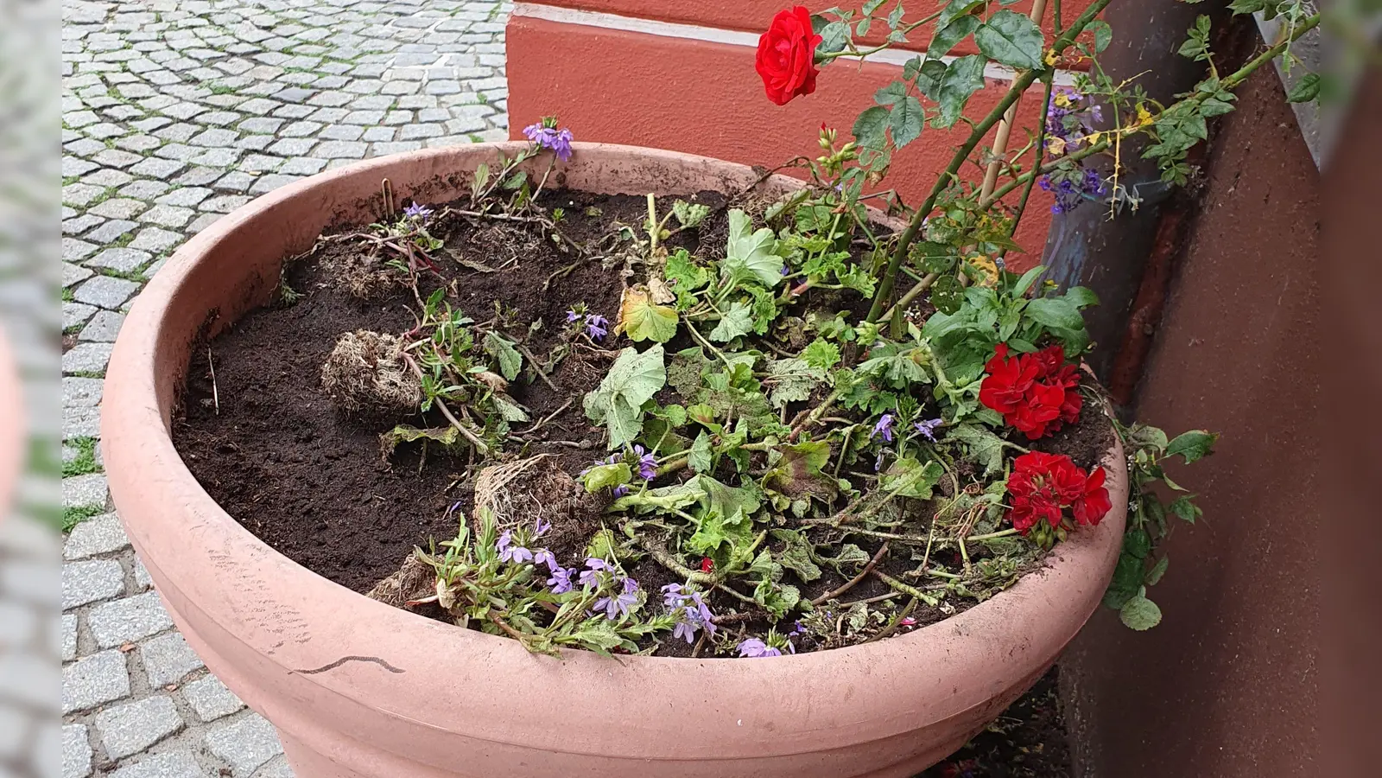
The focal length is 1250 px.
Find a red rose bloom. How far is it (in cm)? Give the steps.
Position in the image: (1033, 389)
Opposite edges: (985, 377), (1082, 404)
Span in the image = √((1082 - 985)² + (404 - 377)²) = 101 px
Physical span ≈ 8.6 cm
Depth = focal length · physical span / span in the image = 1250 · 8.6 / 101 = 106.4 cm
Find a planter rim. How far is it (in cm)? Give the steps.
Position in the image: (405, 641)
Opposite edges: (115, 482), (1048, 662)
Span in the image = √((1048 - 115)² + (662 - 482)²) = 950 px
Physical span ≈ 66.5 cm
Depth = focal length · physical span / span in the image = 1250 · 66.5 / 950 = 87.5 cm
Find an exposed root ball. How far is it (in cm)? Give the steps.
Position in the image: (536, 499)
Opposite edges: (476, 479), (598, 517)
Span in the image = √((598 - 476)² + (517 - 479)²) = 128 px
Physical span ≈ 10.4 cm
Depth = focal length · physical span / span in the image = 1250 · 10.4 / 128 = 101.6 cm
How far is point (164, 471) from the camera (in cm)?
95.0
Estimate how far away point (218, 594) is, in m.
0.88
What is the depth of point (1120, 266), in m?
1.39
